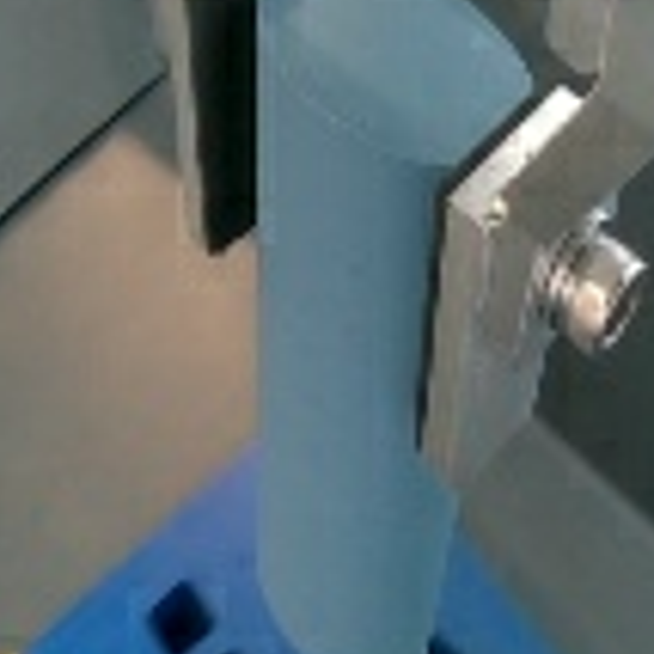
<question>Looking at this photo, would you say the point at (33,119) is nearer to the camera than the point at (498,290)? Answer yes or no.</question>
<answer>no</answer>
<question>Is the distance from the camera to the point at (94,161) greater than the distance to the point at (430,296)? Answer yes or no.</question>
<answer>yes</answer>
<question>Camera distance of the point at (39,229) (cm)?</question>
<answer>Roughly 55.8 cm from the viewpoint.</answer>
